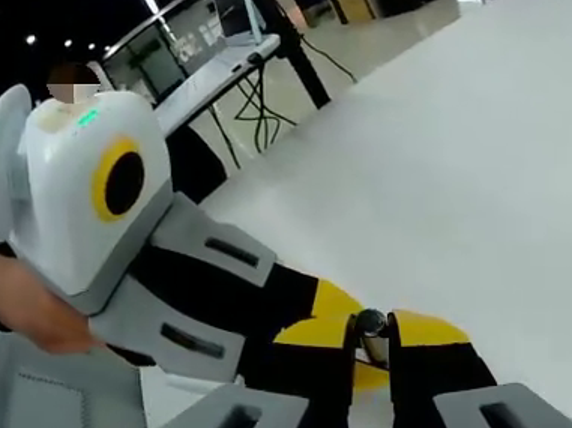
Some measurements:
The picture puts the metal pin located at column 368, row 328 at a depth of 4.5 in.
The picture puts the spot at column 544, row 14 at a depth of 14.0 in.
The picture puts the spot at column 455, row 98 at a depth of 12.7 in.
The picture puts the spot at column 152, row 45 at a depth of 198.5 in.
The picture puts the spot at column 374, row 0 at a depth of 148.9 in.
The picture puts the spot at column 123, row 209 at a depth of 4.1 in.
